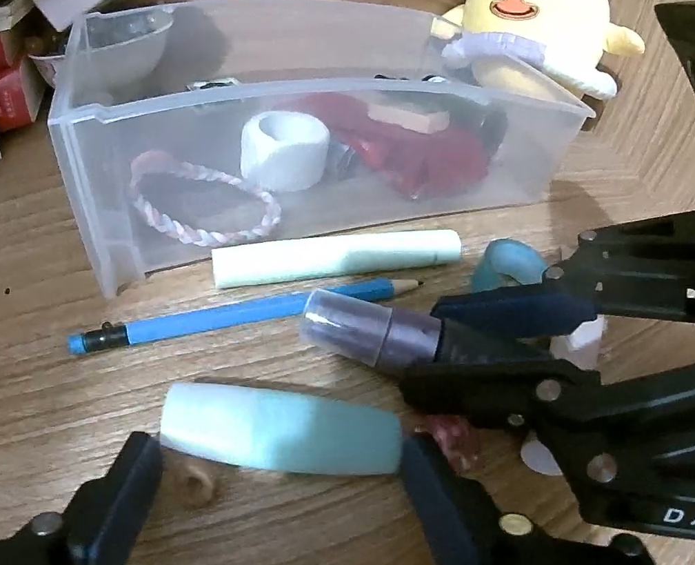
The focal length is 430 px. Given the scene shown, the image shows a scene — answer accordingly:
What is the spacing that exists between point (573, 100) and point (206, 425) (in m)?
0.252

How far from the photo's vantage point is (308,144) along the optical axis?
145mm

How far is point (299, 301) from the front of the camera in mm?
157

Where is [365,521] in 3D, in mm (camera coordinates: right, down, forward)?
(7, 70, 112)

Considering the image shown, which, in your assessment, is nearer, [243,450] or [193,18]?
[243,450]

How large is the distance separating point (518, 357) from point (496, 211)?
0.128 m

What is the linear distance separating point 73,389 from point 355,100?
13.8 cm

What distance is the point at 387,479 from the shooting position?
122 millimetres

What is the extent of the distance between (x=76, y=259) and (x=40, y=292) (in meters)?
0.022

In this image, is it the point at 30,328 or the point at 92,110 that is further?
the point at 30,328

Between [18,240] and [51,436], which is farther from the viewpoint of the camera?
[18,240]

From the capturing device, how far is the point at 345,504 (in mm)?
114

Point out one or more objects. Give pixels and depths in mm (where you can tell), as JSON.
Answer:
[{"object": "light green tube", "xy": [283, 430], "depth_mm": 113}, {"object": "clear bin", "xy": [318, 209]}, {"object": "purple bottle", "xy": [373, 330], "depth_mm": 137}]

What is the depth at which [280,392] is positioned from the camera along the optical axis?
0.122m

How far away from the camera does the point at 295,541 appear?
104 mm

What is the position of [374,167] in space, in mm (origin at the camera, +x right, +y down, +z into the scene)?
(12, -47, 169)

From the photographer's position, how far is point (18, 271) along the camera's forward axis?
145 millimetres

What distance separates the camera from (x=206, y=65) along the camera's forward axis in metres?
0.243
